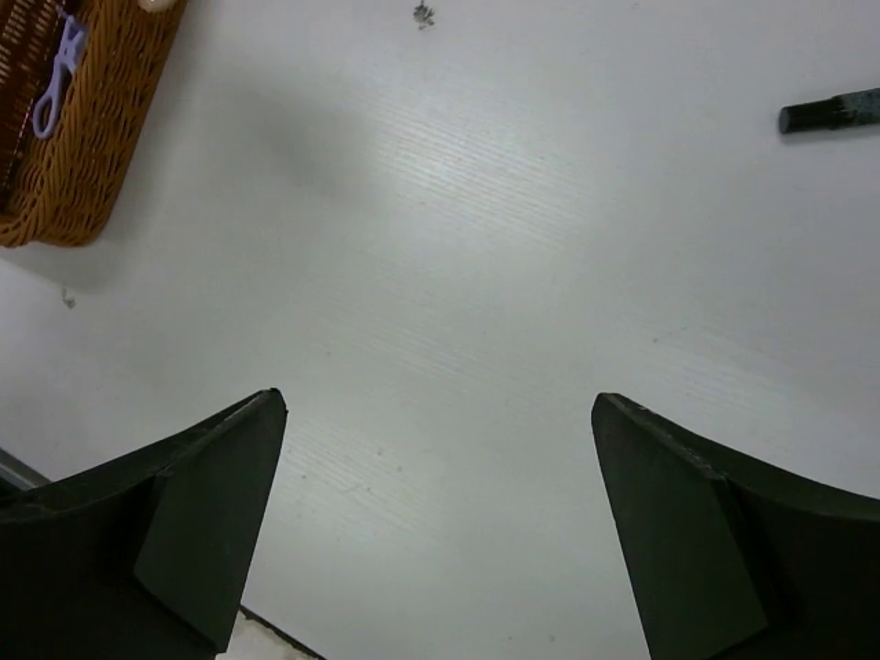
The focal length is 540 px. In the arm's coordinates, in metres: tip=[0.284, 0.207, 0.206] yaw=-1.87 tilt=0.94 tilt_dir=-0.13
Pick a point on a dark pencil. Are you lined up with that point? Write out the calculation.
Dark pencil: pixel (833, 112)
Where the gripper would land, going straight down: (514, 380)
Gap right in the picture ≈ 0.180 m
Gap up in the picture ≈ 0.147 m
Picture right, in the arm's axes = (cos(yaw), sin(yaw)) = (cos(-1.87), sin(-1.87)) = (-0.295, -0.956)
Picture up, in the arm's axes = (-sin(yaw), cos(yaw)) = (0.956, -0.295)
Move = gap right * picture right + gap up * picture up = 0.180 * (-0.295, -0.956) + 0.147 * (0.956, -0.295) = (0.087, -0.215) m
Target = tip + move = (0.284, 0.207) + (0.087, -0.215) = (0.371, -0.008) m
Length of the move = sqrt(0.087^2 + (-0.215)^2) = 0.232 m
Lined up (within 0.02 m)? 0.232 >= 0.02, so no
